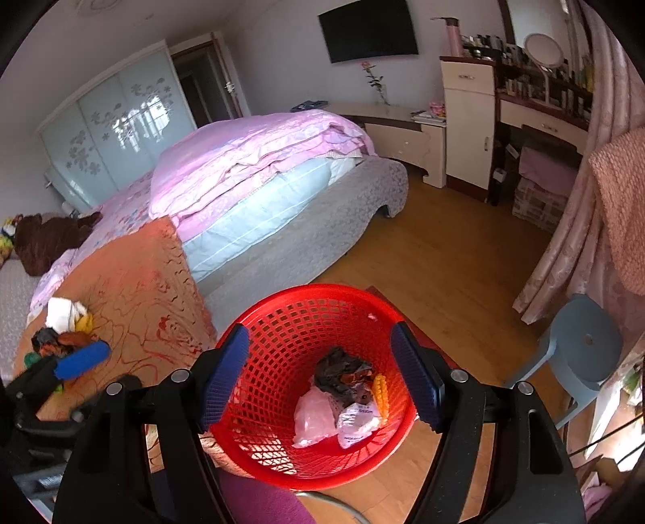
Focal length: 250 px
Could you estimate how far the surface at (450, 109) is from the camera, in meters? -> 0.951 m.
How much extra distance from the camera does the surface at (410, 206) have compared with the surface at (479, 284), in meters? -> 0.432 m.
Judging from the image, how far is the surface at (128, 238) from the surface at (417, 446), in meters? -> 0.885 m.
Checking: how far is the surface at (128, 238) from my camera right now, in meters? -> 0.414 m.
Identify whichever of the surface at (242, 384) and the surface at (417, 446) lies farther from the camera. -> The surface at (417, 446).
Distance of the surface at (139, 184) relative to the surface at (479, 284), in meters? -> 2.337 m.
The surface at (139, 184) is how far from the camera, in meters? -> 1.555 m.
